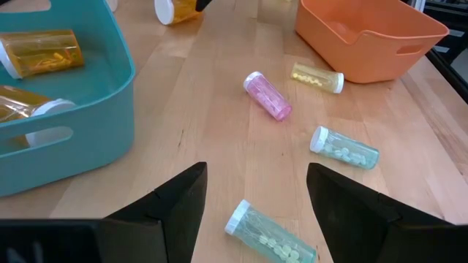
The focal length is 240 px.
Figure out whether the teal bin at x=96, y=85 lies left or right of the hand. left
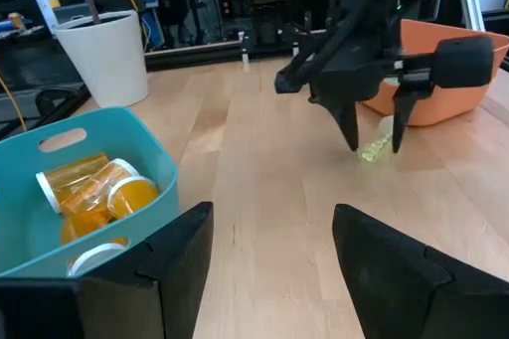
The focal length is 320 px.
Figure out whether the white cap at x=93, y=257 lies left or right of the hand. left
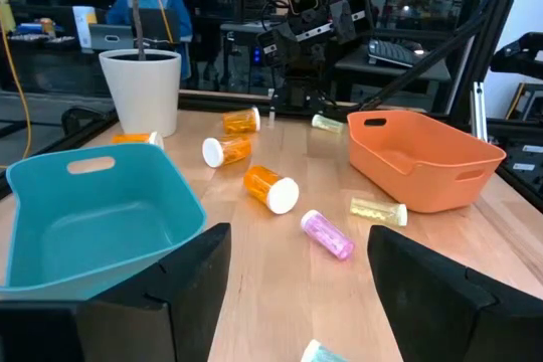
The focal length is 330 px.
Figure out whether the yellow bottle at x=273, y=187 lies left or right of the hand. left
